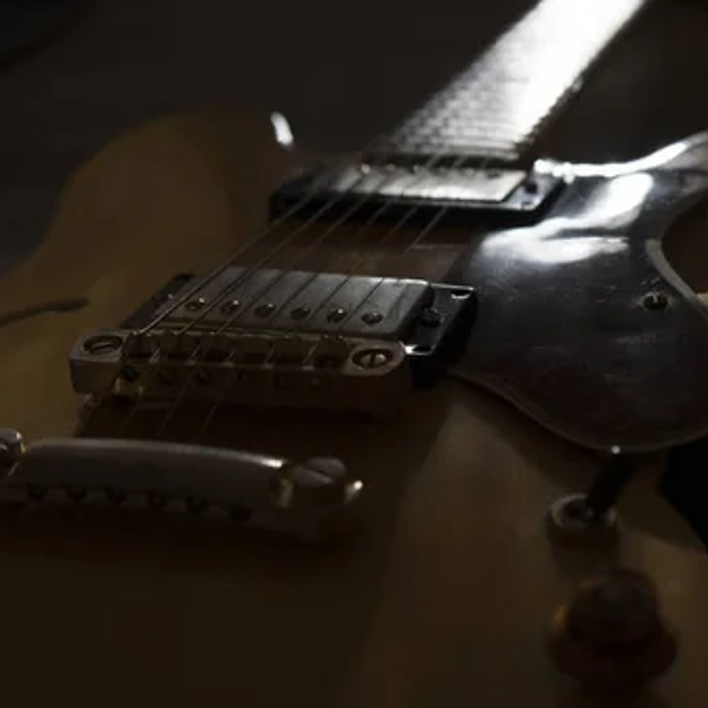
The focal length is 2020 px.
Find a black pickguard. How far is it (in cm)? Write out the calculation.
Location: (599, 318)
Endpoints: (543, 219), (671, 444)
Span in the image = sqrt((671 - 543)^2 + (444 - 219)^2) = 259 px
Actual span: about 7.0 cm
Distance from the camera = focal length * actual span / span in the image = 2020 * 7.0 / 259 = 54.6 cm
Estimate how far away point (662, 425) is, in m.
0.508
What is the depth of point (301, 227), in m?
0.635
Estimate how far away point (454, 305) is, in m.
0.556
